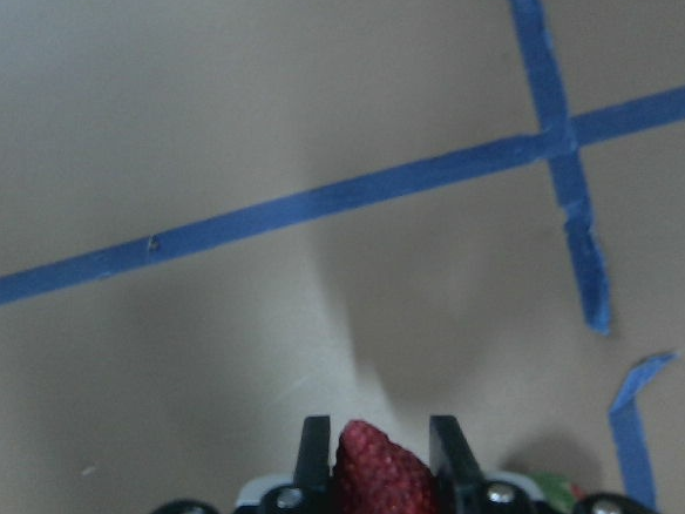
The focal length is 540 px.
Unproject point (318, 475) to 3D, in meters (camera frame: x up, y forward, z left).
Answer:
(-0.050, 0.125, 0.006)

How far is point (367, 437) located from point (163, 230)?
0.097m

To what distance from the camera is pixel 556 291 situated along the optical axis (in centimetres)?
17.4

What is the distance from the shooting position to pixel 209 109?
0.178 m

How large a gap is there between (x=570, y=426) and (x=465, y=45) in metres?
0.127

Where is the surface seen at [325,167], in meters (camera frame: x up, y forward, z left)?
(0.029, 0.177, 0.006)

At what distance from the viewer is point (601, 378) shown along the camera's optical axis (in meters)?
0.176

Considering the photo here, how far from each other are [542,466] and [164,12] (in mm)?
194

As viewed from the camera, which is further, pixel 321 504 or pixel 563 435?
pixel 563 435

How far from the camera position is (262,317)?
0.186 meters

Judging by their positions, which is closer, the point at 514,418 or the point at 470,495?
the point at 470,495

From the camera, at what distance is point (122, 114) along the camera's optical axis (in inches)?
7.15

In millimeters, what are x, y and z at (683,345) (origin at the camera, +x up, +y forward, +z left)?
(-28, 172, -107)

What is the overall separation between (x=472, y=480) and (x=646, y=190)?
0.106m

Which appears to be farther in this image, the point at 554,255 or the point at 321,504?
the point at 554,255

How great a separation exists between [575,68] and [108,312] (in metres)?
0.173

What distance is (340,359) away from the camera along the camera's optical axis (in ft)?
0.606

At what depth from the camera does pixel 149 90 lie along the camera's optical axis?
179 millimetres

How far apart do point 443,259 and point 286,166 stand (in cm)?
6.0

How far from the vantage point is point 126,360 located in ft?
0.635

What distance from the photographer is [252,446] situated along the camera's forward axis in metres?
0.193
